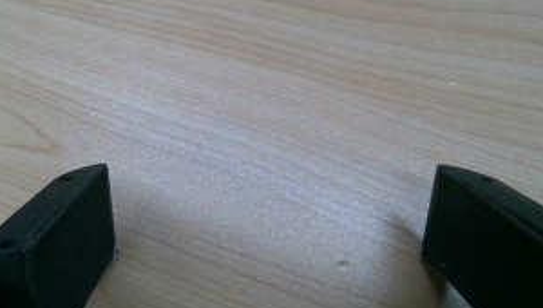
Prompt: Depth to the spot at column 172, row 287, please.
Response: around 0.095 m

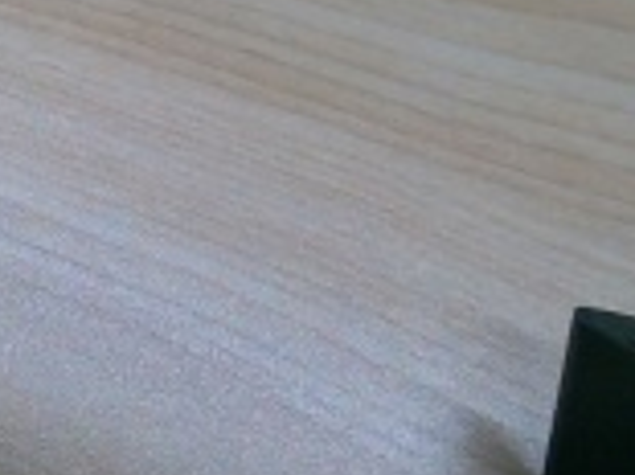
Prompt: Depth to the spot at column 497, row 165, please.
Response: around 0.134 m

